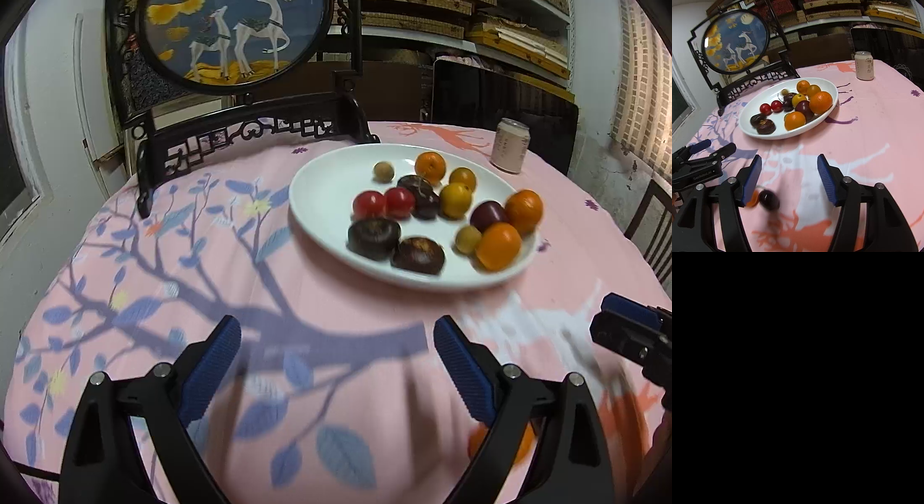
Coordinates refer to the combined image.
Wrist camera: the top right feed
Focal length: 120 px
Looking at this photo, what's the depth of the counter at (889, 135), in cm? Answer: Approximately 16.3 cm.
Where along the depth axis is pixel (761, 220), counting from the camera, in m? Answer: Approximately 0.123 m.
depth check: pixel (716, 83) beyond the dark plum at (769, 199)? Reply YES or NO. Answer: YES.
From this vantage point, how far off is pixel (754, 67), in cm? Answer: Approximately 114.3 cm.
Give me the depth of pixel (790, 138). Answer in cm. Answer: Approximately 22.9 cm.
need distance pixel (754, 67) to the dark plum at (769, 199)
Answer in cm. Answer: Approximately 133.4 cm.
